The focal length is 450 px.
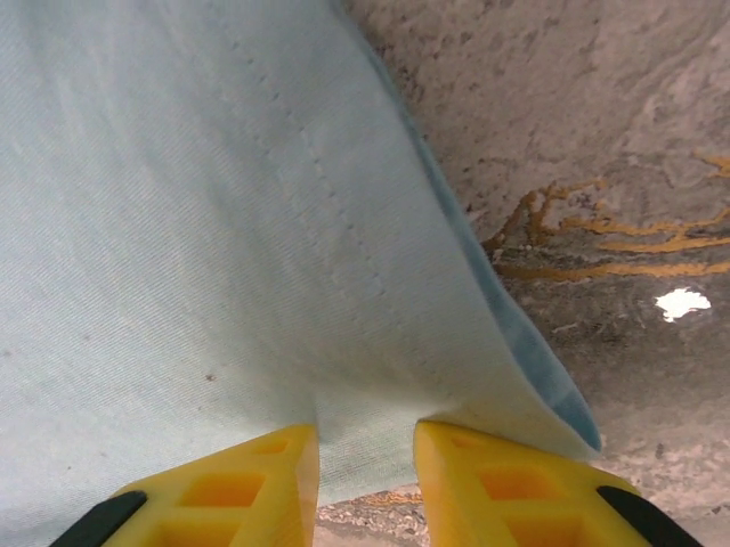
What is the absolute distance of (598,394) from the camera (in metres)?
0.080

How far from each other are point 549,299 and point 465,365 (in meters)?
0.018

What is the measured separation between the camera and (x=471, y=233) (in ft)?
0.232

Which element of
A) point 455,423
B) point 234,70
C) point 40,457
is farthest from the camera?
point 40,457

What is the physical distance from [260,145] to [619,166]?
5.3 cm

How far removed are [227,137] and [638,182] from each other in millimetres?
61

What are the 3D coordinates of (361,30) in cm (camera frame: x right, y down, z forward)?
(-0.1, -3.5, 6.3)

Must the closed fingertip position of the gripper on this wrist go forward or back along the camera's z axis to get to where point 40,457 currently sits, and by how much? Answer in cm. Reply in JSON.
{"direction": "forward", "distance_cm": 2.2}

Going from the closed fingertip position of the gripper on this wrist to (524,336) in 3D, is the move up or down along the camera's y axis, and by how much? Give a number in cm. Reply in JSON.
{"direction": "up", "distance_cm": 2.5}

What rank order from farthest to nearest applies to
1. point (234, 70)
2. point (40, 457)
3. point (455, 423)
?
point (40, 457) > point (455, 423) > point (234, 70)

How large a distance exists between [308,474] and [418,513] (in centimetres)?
3.7

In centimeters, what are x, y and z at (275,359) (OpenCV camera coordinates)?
(-1.8, 1.7, 8.6)

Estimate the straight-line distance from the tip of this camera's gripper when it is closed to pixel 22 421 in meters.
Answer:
0.087

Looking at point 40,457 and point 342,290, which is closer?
point 342,290

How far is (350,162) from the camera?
0.066 metres

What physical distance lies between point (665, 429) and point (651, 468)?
0.033 ft

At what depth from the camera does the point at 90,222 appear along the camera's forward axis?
79 mm

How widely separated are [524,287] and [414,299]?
0.061 feet

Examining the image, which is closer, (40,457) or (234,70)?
(234,70)

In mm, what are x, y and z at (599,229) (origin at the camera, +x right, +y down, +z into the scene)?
(36, -7, 68)

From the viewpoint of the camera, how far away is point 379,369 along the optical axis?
0.263 ft

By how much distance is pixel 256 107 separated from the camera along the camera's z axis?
65 millimetres

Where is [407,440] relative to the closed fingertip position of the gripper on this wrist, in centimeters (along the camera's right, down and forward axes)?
(0.7, -0.2, -0.4)

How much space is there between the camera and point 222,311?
0.273 ft

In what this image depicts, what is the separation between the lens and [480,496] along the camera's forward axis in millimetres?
62

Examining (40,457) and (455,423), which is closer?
(455,423)

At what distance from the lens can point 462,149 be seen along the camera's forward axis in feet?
0.221
